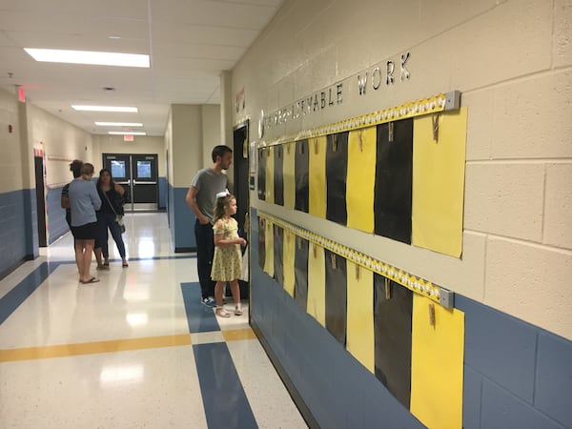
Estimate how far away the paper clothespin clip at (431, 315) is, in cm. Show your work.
Endpoints: (431, 304), (432, 326)
Real size ~ 6.8 cm
Size in pixels = sqrt((432 - 431)**2 + (326 - 304)**2) = 22 px
Focal length ~ 440 px
Depth = focal length * real size / size in pixels = 440 * 6.8 / 22 = 136.0 cm
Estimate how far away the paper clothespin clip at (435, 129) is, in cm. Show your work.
Endpoints: (435, 113), (435, 142)
Real size ~ 8.3 cm
Size in pixels = 142 - 113 = 29 px
Depth = focal length * real size / size in pixels = 440 * 8.3 / 29 = 125.9 cm
